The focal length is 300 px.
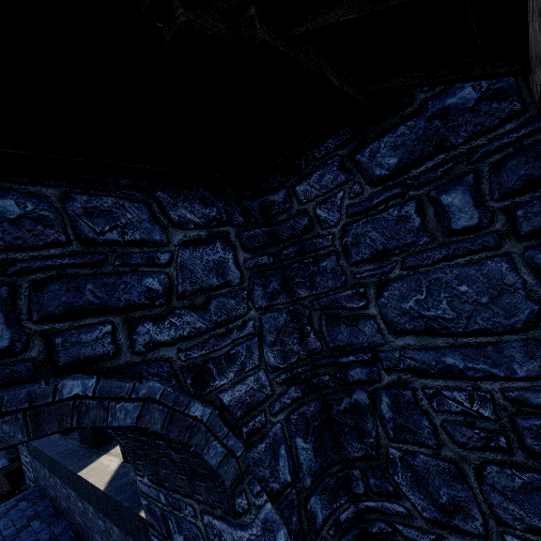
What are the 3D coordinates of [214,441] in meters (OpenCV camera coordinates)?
(-0.47, 1.43, 2.50)

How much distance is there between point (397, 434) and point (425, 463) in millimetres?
337

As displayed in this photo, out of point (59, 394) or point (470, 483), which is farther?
point (470, 483)

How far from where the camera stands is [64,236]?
2.21 m

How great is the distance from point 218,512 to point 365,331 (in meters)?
2.18

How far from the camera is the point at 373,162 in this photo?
2.92 m

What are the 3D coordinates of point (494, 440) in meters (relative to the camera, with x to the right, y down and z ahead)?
(1.94, 1.48, 2.60)

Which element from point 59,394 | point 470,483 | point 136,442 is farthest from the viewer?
point 136,442

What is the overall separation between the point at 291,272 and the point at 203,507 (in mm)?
2520

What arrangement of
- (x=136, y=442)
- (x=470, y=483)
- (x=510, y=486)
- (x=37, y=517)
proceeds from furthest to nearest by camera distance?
(x=37, y=517) > (x=136, y=442) > (x=470, y=483) > (x=510, y=486)

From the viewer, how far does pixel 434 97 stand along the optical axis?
2.52m

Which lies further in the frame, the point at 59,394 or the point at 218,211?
the point at 218,211

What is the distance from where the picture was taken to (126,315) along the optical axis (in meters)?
2.37

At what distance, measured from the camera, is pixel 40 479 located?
934 cm

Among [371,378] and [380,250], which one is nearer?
[380,250]

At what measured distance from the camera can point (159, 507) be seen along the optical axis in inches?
137

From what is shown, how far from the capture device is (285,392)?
132 inches

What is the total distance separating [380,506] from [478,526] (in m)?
0.98

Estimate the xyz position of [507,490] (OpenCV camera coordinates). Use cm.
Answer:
(205, 191, 259)

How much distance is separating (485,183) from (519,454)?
7.39ft

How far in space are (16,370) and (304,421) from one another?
2764mm

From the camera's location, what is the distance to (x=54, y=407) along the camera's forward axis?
1827mm

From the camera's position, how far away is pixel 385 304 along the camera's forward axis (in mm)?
3048
